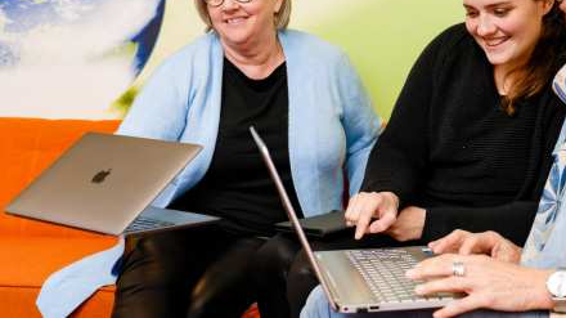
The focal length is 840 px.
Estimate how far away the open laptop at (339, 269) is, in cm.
130.5
